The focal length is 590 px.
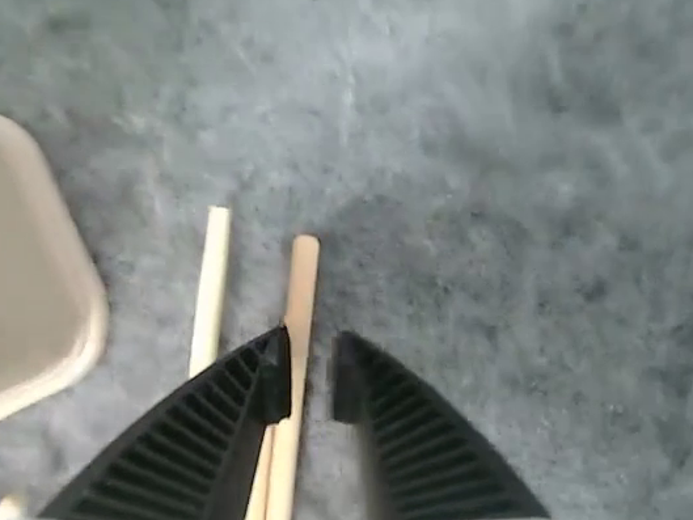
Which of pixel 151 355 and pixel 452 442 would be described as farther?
pixel 151 355

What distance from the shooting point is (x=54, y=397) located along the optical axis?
14.3cm

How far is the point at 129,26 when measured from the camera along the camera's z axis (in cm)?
13.8

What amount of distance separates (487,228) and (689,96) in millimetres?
45

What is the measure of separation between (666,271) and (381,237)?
2.21 inches

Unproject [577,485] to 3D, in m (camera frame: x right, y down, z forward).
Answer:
(0.047, 0.046, 0.122)

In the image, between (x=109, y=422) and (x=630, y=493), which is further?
(x=109, y=422)

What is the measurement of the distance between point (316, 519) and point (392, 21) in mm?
110

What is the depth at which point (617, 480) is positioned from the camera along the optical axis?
0.394ft

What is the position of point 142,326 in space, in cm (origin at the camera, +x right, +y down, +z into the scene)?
(-4.8, 1.6, 13.8)

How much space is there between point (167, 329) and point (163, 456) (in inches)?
1.99

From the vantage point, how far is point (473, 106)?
0.123 m

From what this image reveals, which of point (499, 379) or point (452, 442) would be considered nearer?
point (452, 442)

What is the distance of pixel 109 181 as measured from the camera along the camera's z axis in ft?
0.457

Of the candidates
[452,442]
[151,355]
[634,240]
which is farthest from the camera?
[151,355]

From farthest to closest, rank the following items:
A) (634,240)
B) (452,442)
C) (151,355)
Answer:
(151,355) > (634,240) > (452,442)

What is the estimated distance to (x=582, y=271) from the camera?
0.120 metres

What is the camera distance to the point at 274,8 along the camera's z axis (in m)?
0.131

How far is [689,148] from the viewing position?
0.379 feet

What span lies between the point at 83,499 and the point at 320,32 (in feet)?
0.330

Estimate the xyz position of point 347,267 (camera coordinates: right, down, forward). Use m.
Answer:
(0.000, 0.002, 0.129)

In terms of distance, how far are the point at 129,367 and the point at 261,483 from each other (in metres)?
0.041

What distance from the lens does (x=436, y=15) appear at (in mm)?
124
